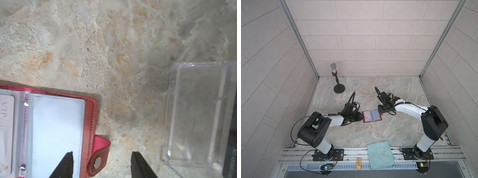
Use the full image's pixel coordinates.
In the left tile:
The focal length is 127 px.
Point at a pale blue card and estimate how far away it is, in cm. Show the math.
Pixel: (56, 131)
Endpoints: (27, 137), (82, 142)
Size in pixels = sqrt((82 - 27)**2 + (142 - 137)**2) = 55 px
Real size ~ 6.2 cm
Depth = focal length * real size / size in pixels = 127 * 6.2 / 55 = 14.3 cm
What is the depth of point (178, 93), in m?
0.138
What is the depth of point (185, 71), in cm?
13.5
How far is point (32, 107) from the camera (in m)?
0.142
